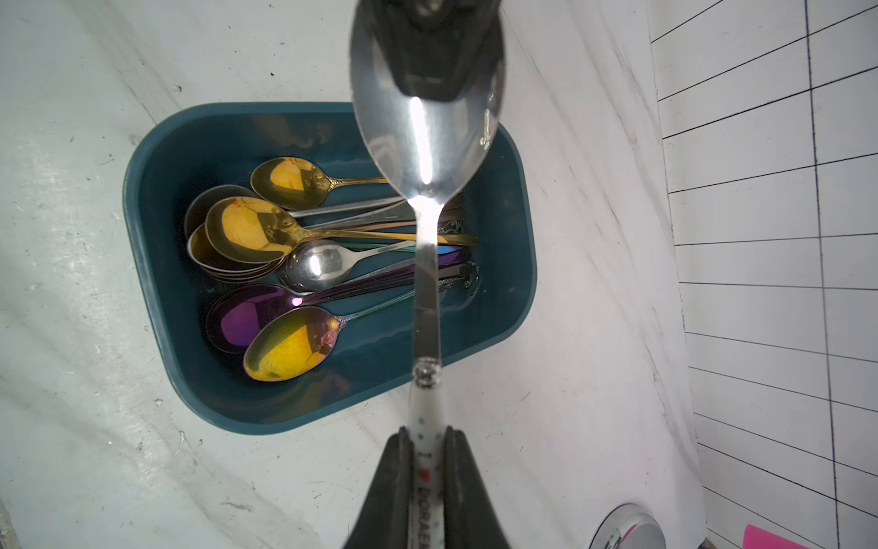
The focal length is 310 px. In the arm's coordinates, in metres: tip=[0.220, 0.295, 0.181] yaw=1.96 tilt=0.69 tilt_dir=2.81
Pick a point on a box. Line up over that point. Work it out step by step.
Box: at (142, 248)
Spot straight below the gripper: (328, 352)
Offset right in the image ≈ -0.093 m
Offset up in the image ≈ 0.062 m
Image right, in the arm's axes = (cos(yaw), sin(yaw)) = (cos(1.96), sin(1.96)) = (-0.379, 0.925)
Image up, in the arm's axes = (-sin(yaw), cos(yaw)) = (-0.925, -0.379)
Move = offset right × image right + offset up × image up = -0.093 × (-0.379, 0.925) + 0.062 × (-0.925, -0.379) = (-0.022, -0.110) m
Target = tip + move = (0.220, 0.295) + (-0.022, -0.110) = (0.198, 0.185) m
Length of the move = √((-0.022)² + (-0.110)²) = 0.112 m
Lined up before the move (within 0.02 m)? 0.112 ≥ 0.02, so no
